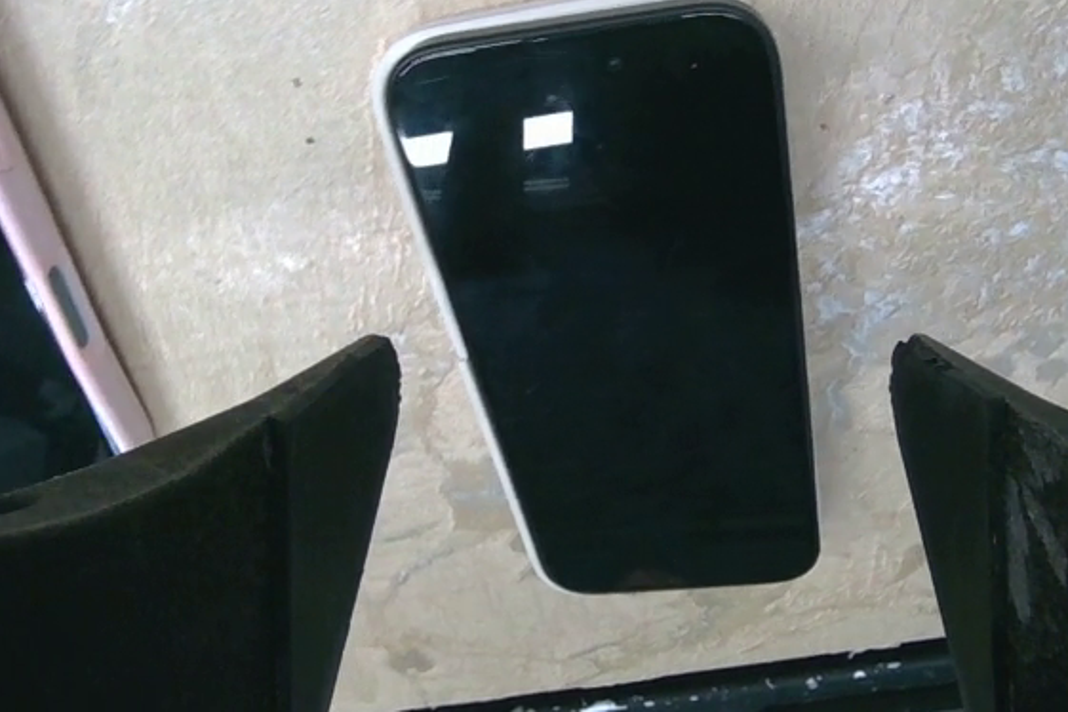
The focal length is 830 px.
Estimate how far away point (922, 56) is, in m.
0.17
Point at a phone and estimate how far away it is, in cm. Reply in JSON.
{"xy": [581, 113], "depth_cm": 15.0}
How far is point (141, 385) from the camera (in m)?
0.20
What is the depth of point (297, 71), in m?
0.16
